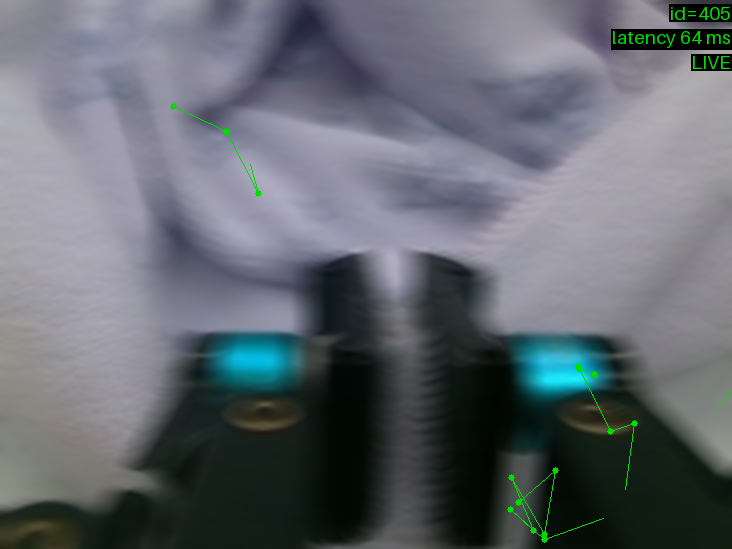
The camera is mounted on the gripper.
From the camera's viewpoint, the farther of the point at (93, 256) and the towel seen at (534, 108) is the towel seen at (534, 108).
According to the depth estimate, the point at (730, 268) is 10.6 centimeters from the camera.
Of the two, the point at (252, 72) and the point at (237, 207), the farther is the point at (252, 72).
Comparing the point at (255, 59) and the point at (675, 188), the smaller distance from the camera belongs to the point at (675, 188).
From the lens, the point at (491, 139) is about 15.1 centimeters away.
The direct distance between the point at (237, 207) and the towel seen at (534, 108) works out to 6.6 centimeters.
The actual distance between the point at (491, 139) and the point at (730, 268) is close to 6.1 centimeters.
